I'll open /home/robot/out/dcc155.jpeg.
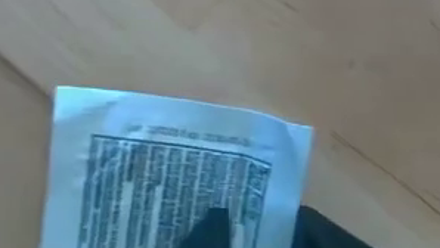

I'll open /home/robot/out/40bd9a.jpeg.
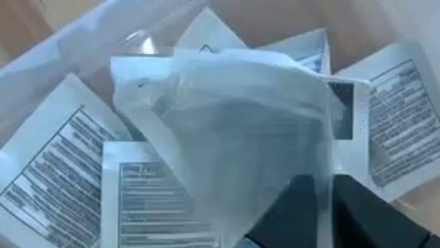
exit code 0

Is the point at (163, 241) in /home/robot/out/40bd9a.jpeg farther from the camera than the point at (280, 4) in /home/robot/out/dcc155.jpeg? Yes
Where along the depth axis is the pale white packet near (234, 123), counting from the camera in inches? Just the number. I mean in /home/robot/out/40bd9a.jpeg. 6.2
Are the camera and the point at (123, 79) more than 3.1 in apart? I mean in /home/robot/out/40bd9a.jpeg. Yes
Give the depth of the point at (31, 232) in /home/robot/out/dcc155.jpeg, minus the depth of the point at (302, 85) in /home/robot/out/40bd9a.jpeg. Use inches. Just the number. -1.6
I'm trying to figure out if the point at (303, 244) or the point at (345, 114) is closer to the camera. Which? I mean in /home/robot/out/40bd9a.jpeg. point at (303, 244)
